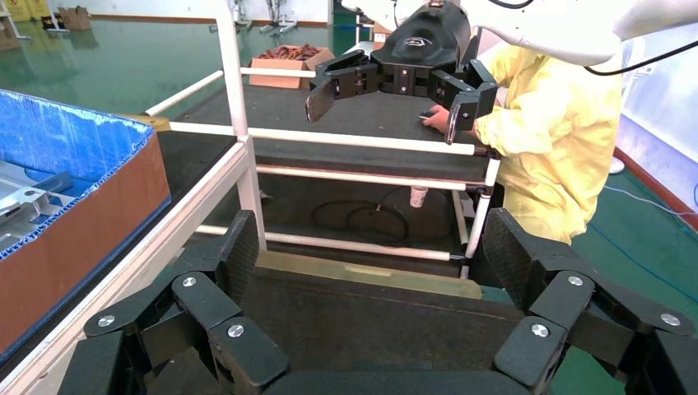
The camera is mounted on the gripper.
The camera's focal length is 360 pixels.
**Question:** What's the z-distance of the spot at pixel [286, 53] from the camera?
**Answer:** ~1.668m.

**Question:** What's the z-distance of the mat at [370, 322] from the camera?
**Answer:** ~0.520m.

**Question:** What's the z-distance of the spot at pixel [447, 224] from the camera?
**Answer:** ~1.395m.

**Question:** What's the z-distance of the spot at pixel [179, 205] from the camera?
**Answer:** ~0.435m.

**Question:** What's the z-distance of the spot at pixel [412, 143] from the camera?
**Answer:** ~0.962m.

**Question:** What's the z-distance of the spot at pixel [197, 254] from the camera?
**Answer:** ~0.120m.

